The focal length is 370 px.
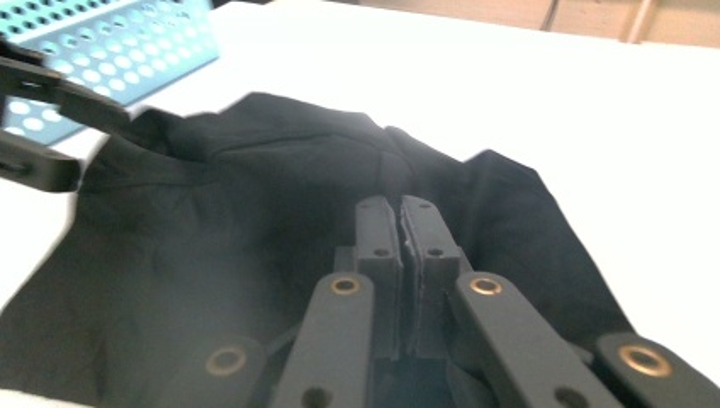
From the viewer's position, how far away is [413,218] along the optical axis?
0.319 ft

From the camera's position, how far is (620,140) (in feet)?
0.801

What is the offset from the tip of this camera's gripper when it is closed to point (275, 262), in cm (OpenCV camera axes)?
(-5.4, 2.5, 8.6)

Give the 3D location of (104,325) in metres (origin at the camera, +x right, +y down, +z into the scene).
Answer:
(-0.131, 0.063, 0.188)

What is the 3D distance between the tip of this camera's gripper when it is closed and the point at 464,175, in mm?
121

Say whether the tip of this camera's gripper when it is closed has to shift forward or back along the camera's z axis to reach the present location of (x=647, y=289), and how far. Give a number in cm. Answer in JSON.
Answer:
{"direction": "forward", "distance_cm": 5.9}

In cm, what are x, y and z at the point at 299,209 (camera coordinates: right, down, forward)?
(-3.2, 0.4, 20.0)

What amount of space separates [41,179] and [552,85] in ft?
1.131

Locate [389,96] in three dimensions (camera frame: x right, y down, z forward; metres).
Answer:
(0.026, -0.093, 0.319)

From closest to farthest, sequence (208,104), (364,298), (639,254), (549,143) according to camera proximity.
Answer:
(364,298) < (639,254) < (549,143) < (208,104)

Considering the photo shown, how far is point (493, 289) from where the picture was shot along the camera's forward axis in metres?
0.071

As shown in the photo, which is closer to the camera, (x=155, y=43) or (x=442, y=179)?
(x=442, y=179)

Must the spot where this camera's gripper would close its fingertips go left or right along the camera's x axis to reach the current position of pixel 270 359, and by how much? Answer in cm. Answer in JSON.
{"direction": "left", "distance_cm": 2.3}

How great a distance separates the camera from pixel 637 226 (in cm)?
19.6

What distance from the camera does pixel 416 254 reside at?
8.4 centimetres

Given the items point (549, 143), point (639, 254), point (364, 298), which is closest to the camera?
point (364, 298)

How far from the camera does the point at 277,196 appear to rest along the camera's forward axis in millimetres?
202

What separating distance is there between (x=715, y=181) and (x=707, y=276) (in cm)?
7.3

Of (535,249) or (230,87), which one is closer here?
(535,249)

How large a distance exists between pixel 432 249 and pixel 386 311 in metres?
0.017

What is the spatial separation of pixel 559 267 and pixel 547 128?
123 mm

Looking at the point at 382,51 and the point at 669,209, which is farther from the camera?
the point at 382,51

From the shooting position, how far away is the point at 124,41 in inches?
13.36

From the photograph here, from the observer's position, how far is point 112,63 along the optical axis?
34.0 centimetres

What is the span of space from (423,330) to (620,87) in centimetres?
30.2

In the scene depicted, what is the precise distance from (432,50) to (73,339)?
14.16 inches

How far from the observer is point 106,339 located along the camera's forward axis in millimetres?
183
